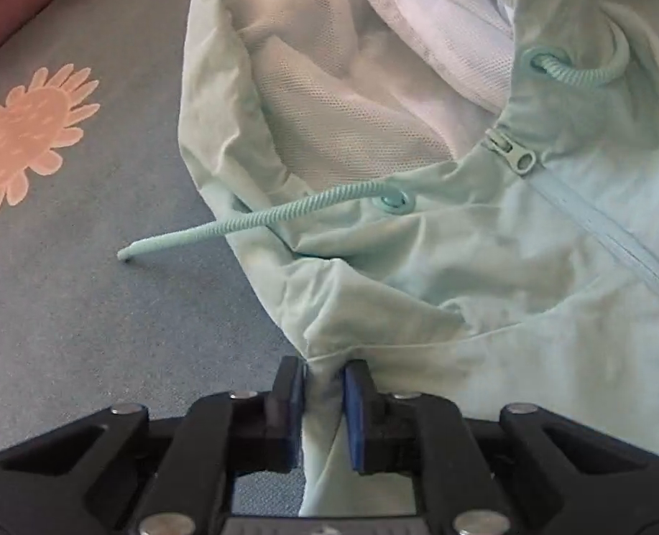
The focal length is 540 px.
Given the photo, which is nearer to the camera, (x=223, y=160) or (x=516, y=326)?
(x=516, y=326)

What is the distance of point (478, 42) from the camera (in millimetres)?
172

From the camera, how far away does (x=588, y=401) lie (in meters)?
0.139

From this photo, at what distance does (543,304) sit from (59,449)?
13.8cm

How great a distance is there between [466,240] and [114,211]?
0.562 ft

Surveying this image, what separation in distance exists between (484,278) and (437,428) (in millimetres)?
80

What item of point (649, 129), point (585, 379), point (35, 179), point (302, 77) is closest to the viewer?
point (585, 379)

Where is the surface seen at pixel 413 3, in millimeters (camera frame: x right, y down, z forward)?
(32, -99, 182)

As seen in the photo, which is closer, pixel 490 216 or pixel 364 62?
pixel 490 216

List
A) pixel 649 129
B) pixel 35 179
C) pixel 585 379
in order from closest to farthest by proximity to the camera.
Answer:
pixel 585 379
pixel 649 129
pixel 35 179

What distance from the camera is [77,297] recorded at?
0.230m

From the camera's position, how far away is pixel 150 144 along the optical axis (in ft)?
0.867

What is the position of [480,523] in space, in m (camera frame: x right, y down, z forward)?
(0.019, 0.033, 0.062)

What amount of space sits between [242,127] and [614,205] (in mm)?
132

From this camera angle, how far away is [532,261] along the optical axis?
0.529 ft

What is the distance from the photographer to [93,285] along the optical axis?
23.0cm

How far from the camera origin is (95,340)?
8.46 inches

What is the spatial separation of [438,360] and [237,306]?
0.279 ft

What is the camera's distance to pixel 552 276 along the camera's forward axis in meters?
0.159

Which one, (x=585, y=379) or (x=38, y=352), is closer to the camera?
(x=585, y=379)

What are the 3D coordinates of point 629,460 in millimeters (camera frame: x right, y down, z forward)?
(47, 31, 72)

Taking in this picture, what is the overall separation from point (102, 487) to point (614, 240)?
0.529 feet

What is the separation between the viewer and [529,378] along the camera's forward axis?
145mm
